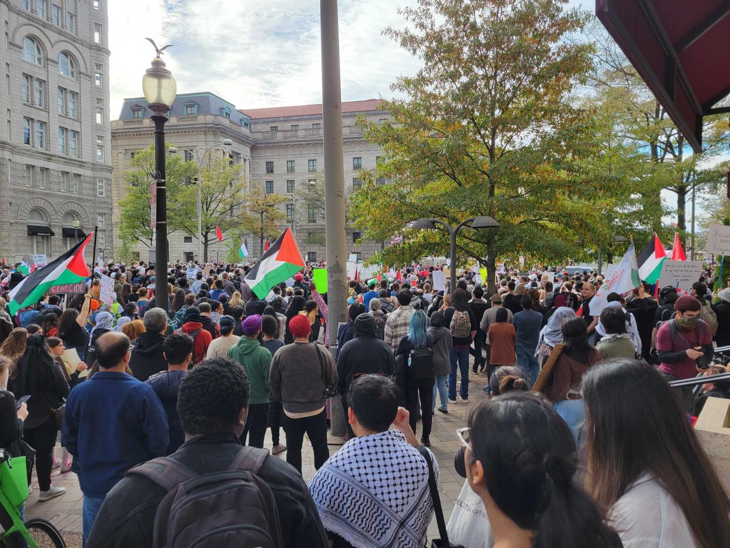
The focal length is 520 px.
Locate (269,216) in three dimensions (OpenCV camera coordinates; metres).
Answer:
(-10.83, -6.50, 58.75)

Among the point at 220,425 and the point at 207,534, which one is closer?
the point at 207,534

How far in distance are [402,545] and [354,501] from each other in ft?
1.04

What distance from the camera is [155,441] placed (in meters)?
3.42

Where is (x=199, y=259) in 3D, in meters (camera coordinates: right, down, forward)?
(-11.11, -0.97, 34.78)

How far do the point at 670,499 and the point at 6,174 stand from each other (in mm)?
51727

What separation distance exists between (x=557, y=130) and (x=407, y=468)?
413 inches

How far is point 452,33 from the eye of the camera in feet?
38.0

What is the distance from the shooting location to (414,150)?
11797mm

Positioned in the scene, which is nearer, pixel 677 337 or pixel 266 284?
pixel 677 337

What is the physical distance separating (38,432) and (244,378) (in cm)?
408

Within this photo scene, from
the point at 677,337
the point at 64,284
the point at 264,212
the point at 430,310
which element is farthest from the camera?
the point at 264,212

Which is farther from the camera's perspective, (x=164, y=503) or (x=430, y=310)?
(x=430, y=310)

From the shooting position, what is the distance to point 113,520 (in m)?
1.94

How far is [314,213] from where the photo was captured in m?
70.7

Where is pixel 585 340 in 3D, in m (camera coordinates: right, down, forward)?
(2.01, 0.61, 4.73)

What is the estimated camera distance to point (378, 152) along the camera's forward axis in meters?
70.2

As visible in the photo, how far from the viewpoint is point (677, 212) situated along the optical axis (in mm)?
21484

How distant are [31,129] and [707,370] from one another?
54.4m

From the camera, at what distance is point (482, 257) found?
532 inches

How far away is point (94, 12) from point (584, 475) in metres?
62.4

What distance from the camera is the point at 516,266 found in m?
14.3

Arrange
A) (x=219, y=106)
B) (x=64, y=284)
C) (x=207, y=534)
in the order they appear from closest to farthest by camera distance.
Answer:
(x=207, y=534), (x=64, y=284), (x=219, y=106)
